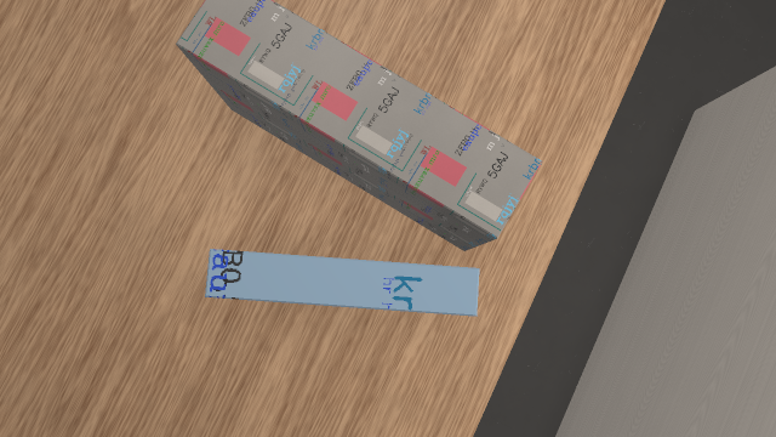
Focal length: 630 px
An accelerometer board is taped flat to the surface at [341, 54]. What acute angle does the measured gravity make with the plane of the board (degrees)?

90°

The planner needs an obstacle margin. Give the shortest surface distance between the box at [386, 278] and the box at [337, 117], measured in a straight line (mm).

24 millimeters

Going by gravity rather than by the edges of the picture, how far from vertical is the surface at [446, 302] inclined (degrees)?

90°

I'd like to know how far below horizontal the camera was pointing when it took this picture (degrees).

84°

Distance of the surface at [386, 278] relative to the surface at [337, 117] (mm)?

106 millimeters

